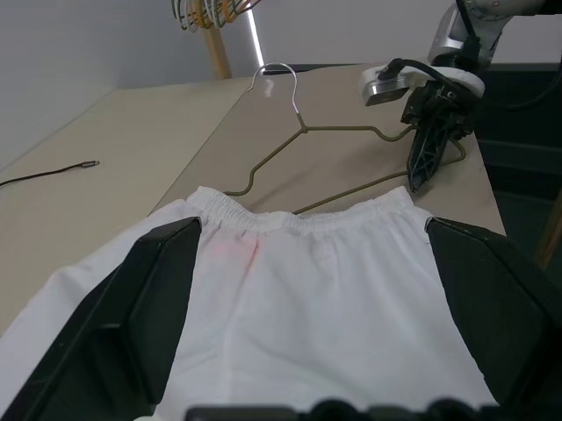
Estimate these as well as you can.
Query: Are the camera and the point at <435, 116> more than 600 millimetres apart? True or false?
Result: false
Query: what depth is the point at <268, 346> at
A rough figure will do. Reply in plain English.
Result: The camera is separated from the point at <268, 346> by 248 millimetres.
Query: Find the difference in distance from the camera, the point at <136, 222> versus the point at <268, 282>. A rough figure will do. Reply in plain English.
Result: Relative to the camera, the point at <136, 222> is deeper than the point at <268, 282> by 142 millimetres.
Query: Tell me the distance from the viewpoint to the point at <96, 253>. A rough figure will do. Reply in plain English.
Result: The depth at the point at <96, 253> is 396 millimetres.
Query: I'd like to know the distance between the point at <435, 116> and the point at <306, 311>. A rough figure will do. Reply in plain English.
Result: In the real scene, the point at <435, 116> and the point at <306, 311> are separated by 234 millimetres, point to point.
